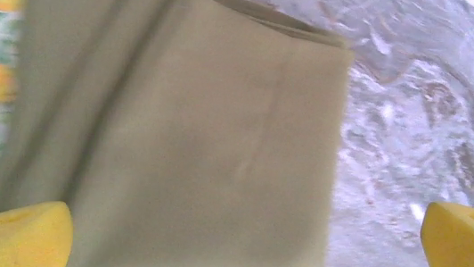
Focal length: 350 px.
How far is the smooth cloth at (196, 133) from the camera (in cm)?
22.9
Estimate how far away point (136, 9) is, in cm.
22.5
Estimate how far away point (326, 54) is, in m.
0.264
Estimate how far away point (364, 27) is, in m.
0.348
